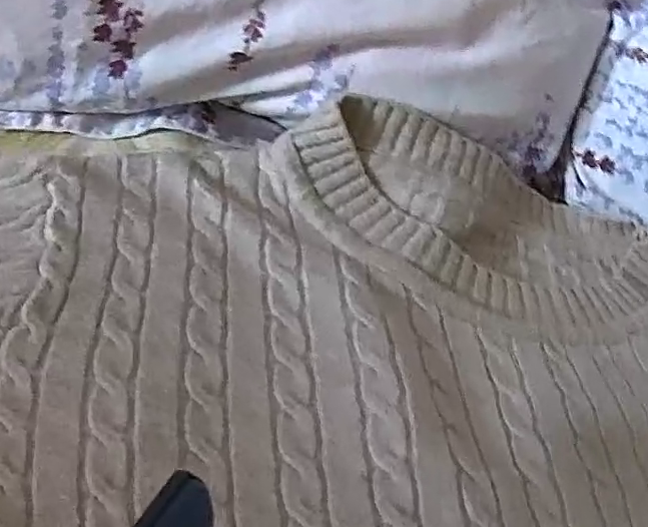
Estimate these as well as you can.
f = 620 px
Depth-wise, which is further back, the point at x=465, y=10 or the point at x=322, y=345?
the point at x=465, y=10
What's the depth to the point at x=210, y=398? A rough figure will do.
186 millimetres
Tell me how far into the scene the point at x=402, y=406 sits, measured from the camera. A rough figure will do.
199 millimetres
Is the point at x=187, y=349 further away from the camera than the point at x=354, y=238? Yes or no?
no
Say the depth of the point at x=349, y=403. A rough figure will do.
196 millimetres
